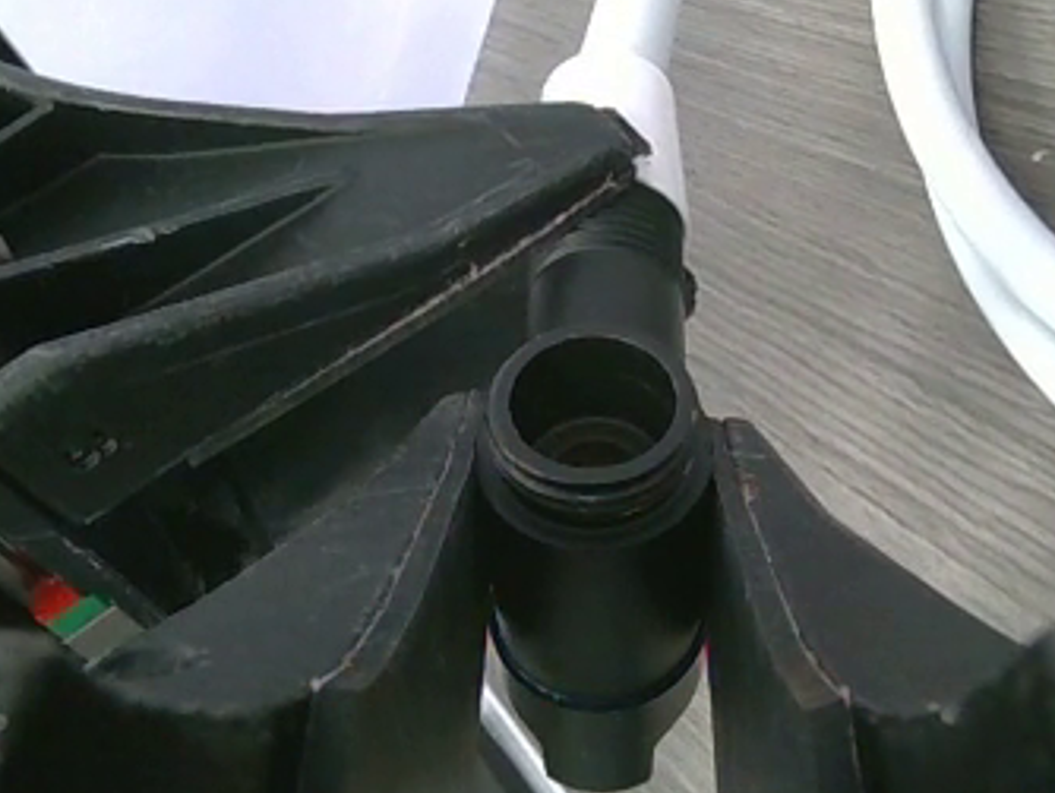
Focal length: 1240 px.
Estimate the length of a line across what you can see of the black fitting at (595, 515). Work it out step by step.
Actual size ≈ 6.9 cm
Endpoints: (595, 216), (595, 788)
Size in pixels = 788 - 216 = 572 px
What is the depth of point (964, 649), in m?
0.078
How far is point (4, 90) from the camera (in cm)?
17.3
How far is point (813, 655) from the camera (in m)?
0.076
